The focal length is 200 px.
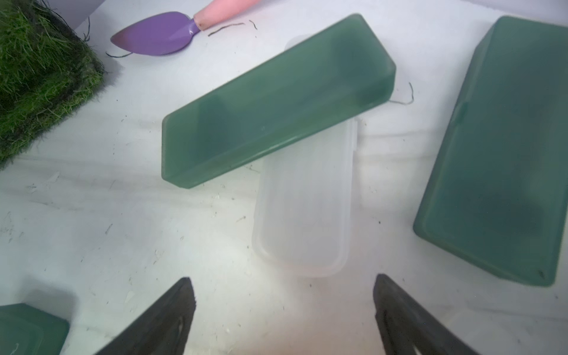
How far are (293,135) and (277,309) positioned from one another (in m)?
0.125

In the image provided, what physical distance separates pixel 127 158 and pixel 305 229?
20.3 cm

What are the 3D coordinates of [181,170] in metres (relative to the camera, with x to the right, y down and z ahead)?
(-0.082, -0.002, 0.166)

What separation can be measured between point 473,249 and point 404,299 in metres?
0.094

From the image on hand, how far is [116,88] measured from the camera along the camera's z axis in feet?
0.830

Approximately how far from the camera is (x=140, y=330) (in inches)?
2.54

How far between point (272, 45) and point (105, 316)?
0.982 feet

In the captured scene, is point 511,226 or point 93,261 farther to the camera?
point 93,261

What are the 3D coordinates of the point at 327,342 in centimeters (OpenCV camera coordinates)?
(3.4, 11.3, 14.3)

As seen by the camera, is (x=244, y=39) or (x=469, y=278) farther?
(x=244, y=39)

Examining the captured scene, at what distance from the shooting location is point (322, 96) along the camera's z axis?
0.151 meters

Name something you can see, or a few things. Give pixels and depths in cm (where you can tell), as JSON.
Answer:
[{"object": "marbled table", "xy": [123, 214], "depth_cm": 19.7}, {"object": "translucent dark green pencil case", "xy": [276, 101], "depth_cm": 15.6}, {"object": "frosted clear pencil case", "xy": [303, 208]}]

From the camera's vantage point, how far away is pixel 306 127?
151 mm

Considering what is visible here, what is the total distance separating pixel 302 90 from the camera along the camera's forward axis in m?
0.155

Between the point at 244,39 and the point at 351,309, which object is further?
the point at 244,39

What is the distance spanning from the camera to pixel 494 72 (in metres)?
0.160

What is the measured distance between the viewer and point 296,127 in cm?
15.1

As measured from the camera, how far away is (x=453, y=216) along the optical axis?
0.135 meters
